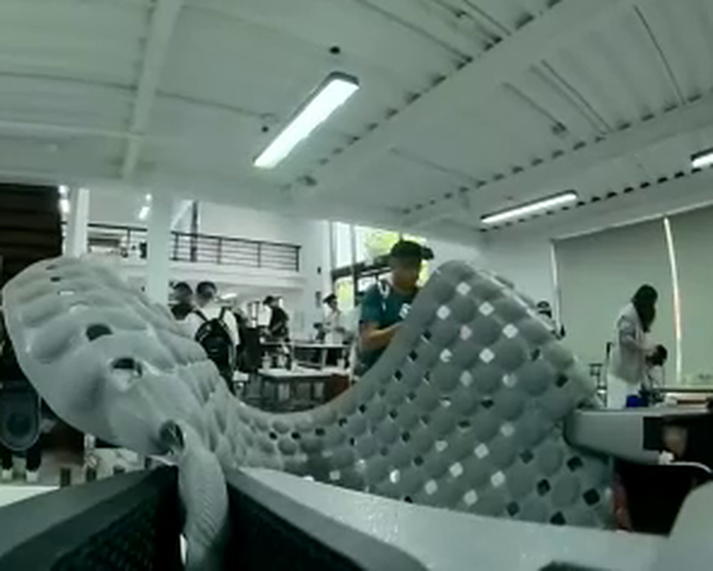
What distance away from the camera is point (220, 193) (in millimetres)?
3550

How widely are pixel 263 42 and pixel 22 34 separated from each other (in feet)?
4.66

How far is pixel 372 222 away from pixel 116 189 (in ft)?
10.16

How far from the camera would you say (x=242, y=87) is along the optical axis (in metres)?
2.26

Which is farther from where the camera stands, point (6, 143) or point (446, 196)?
point (446, 196)

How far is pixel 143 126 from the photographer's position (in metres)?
2.17

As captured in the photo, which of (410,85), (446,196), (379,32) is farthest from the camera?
(446,196)

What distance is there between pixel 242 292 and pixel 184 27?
3.63 m

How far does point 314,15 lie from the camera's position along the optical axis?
1773 millimetres

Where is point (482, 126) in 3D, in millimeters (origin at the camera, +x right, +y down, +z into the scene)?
(1122, -1306, 3131)

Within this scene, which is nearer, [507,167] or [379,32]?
[379,32]

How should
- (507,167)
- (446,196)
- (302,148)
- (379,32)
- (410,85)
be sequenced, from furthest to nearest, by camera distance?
(446,196) > (507,167) > (302,148) > (410,85) > (379,32)

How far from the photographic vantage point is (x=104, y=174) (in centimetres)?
274.8

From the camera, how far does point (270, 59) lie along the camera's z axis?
2.04 m

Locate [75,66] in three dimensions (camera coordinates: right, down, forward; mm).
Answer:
(-1592, -1438, 1595)

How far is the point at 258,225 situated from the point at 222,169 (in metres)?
2.02

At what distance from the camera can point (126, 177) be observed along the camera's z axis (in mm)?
2822

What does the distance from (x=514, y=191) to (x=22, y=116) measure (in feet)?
15.99

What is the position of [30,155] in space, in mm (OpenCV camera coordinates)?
(-2772, -1258, 2250)

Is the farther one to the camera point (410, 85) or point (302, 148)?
point (302, 148)

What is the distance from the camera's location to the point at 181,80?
2038mm

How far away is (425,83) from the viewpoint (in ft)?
8.21

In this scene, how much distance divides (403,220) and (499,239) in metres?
1.69
